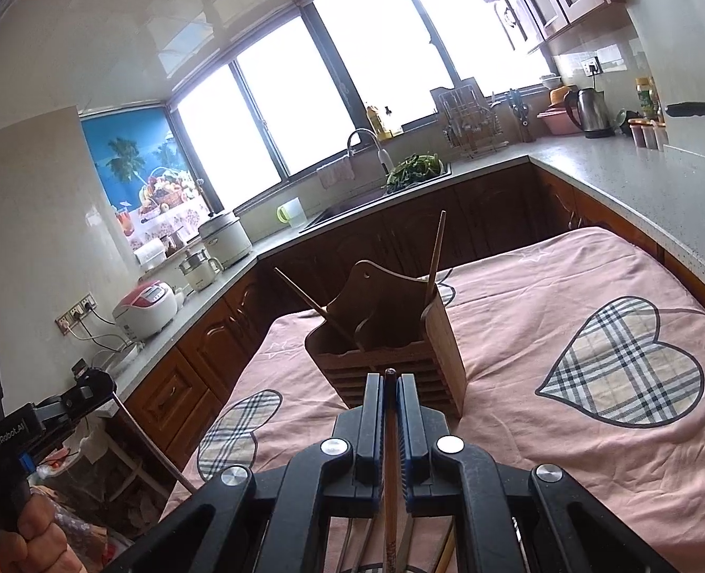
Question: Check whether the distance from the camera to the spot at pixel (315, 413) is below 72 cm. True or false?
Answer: True.

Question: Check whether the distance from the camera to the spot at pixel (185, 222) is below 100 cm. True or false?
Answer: False.

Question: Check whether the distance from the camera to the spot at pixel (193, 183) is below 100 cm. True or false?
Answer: False.

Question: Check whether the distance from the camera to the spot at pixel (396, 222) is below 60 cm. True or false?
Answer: False.

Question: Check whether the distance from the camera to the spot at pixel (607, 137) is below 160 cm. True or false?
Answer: True.

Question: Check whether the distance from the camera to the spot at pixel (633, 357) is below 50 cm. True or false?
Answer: True.

